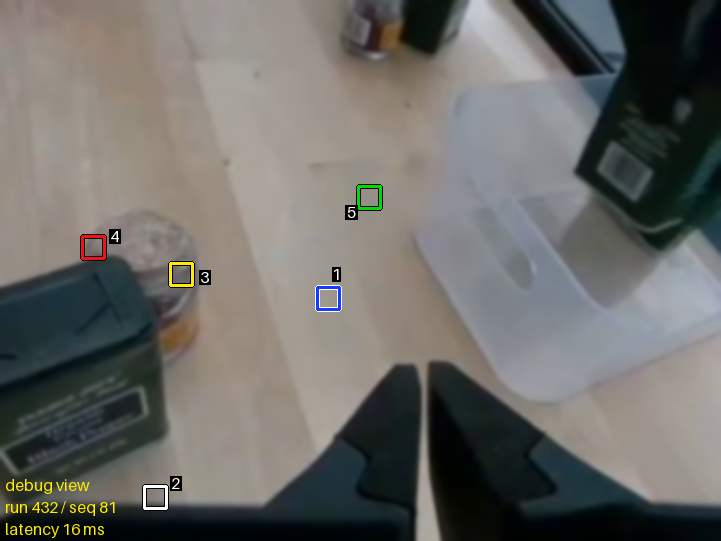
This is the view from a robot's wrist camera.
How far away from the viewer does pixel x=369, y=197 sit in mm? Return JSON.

{"value_mm": 331}

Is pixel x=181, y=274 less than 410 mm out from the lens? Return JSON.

{"value": true}

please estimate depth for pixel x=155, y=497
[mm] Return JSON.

{"value_mm": 208}

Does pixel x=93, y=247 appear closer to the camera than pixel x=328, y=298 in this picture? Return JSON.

{"value": true}

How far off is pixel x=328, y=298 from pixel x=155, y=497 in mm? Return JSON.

{"value_mm": 117}

